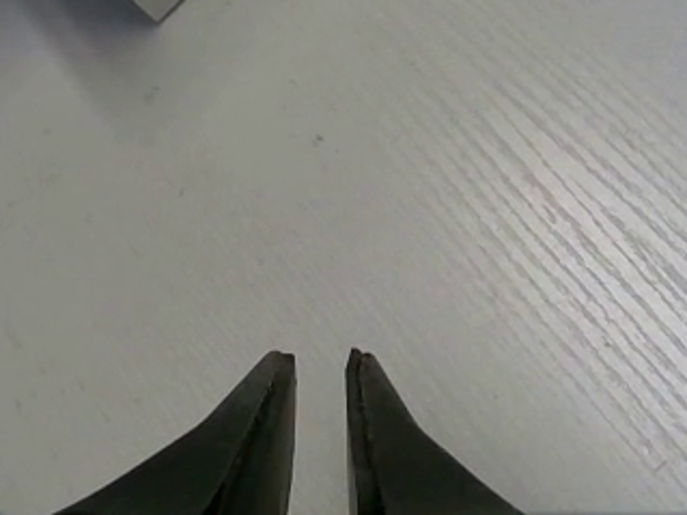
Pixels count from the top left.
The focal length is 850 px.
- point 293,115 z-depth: 0.298 m.
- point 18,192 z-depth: 0.325 m.
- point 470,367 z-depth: 0.262 m.
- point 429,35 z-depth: 0.290 m.
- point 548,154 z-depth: 0.269 m.
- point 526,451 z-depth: 0.252 m.
